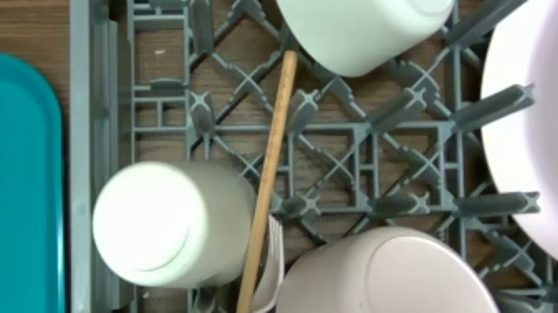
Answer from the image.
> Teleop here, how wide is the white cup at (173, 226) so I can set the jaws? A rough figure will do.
0.06 m
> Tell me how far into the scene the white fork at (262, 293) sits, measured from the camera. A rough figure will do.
0.29 m
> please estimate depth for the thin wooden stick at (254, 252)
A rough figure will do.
0.29 m
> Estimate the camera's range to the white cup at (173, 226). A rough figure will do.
0.24 m
